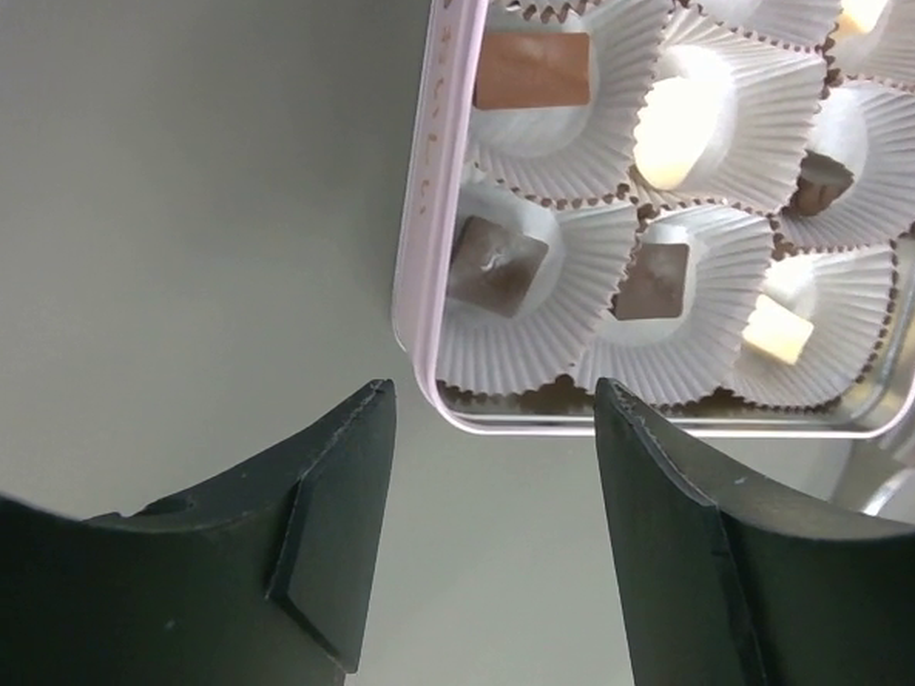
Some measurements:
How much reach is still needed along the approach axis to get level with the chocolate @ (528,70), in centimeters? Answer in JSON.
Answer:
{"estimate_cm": 8.4}
